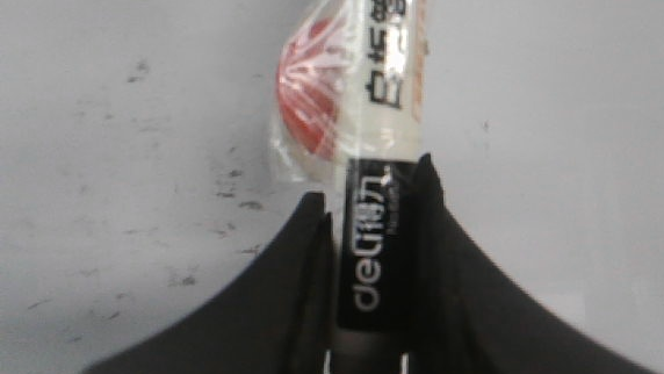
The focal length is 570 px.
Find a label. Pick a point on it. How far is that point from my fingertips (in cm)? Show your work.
Where the fingertips would meet: at (370, 268), depth ≈ 11.6 cm
Label: at (375, 277), depth ≈ 10.1 cm
Ahead = object depth - fingertip depth = 10.1 - 11.6 = -1.5 cm
Right of the fingertips ≈ 0.1 cm
Down from the fingertips ≈ -0.3 cm
Distance = √(ahead² + right² + down²) = √((-1.5)² + 0.1² + (-0.3)²) = 1.5 cm
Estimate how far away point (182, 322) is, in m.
0.067
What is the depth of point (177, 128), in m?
0.165
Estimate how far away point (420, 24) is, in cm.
11.2
